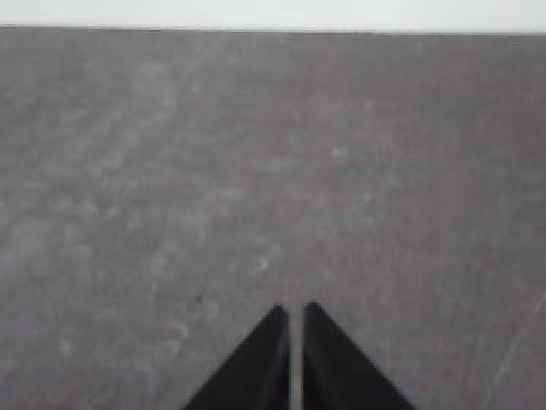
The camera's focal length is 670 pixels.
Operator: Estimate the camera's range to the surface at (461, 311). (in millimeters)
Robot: 336 mm
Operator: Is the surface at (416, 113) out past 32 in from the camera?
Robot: No
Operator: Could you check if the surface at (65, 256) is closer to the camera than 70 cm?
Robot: Yes
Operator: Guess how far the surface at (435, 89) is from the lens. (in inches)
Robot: 22.7 in
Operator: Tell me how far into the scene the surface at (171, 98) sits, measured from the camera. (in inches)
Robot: 22.7 in
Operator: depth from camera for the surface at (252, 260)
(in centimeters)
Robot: 37.8 cm
